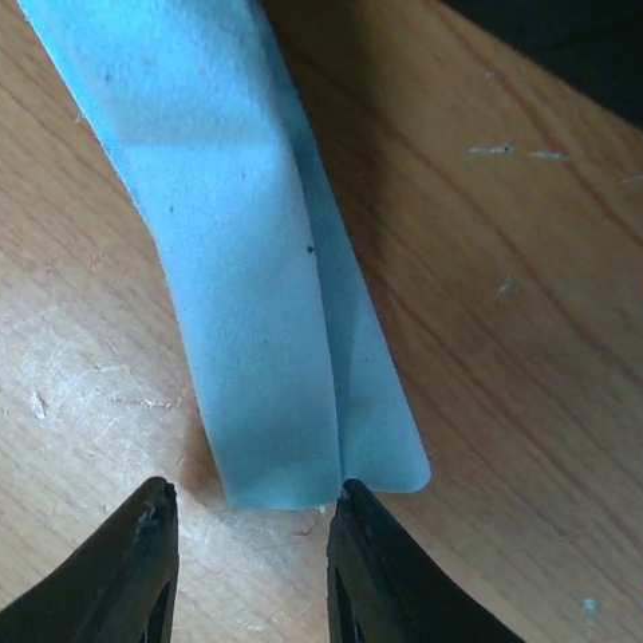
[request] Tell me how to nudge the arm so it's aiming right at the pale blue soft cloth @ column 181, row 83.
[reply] Left: 1.0 cm, up: 6.9 cm.
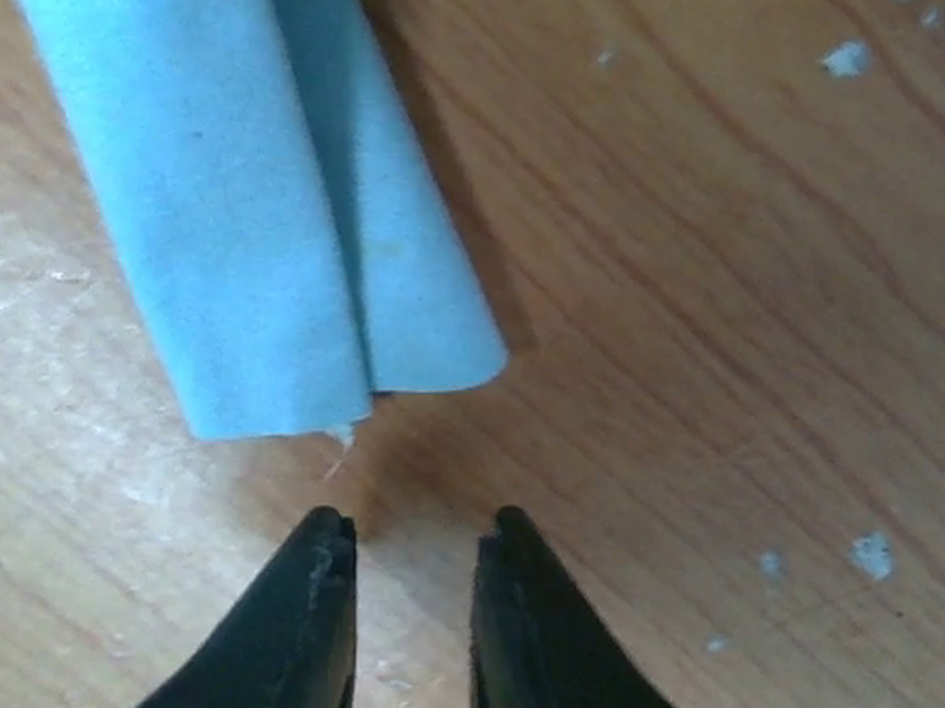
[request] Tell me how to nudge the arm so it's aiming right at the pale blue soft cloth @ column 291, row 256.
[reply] Left: 1.4 cm, up: 3.1 cm.
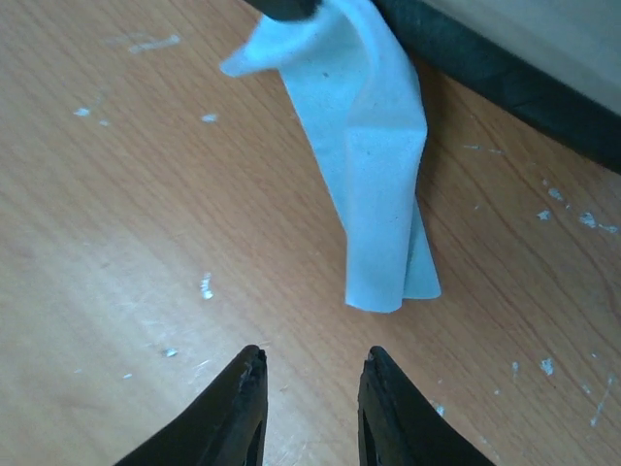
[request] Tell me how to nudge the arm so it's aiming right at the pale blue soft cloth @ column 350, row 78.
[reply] Right: 1.3 cm, up: 5.8 cm.
